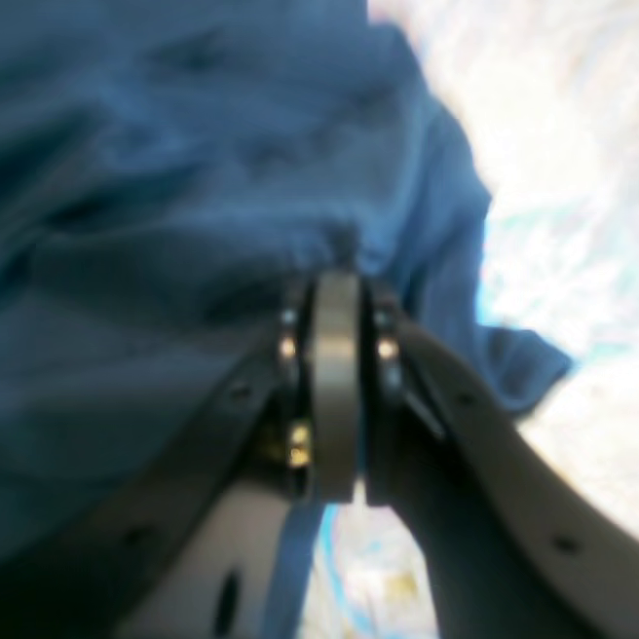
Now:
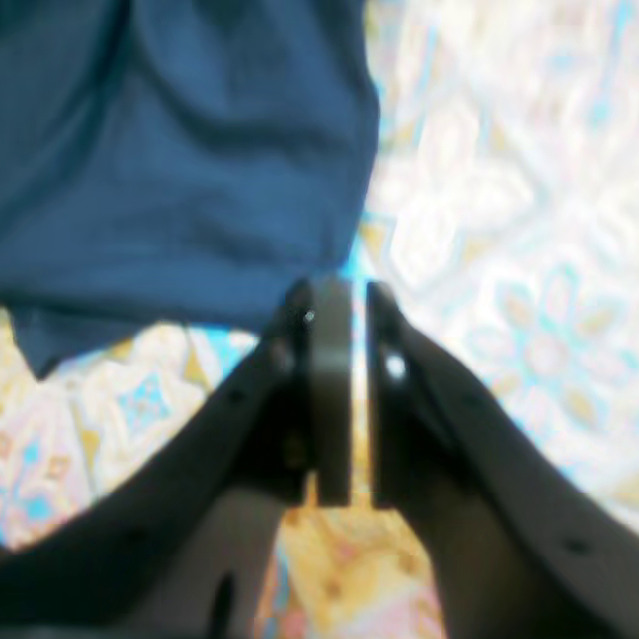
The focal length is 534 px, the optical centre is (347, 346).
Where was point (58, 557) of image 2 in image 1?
on the gripper
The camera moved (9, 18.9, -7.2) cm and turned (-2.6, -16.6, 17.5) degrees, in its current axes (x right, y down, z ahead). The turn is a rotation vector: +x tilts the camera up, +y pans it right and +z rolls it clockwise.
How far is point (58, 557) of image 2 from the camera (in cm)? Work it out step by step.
Same point in image 1: it moves with the camera, so can't triangulate
Depth ~ 5.4 cm
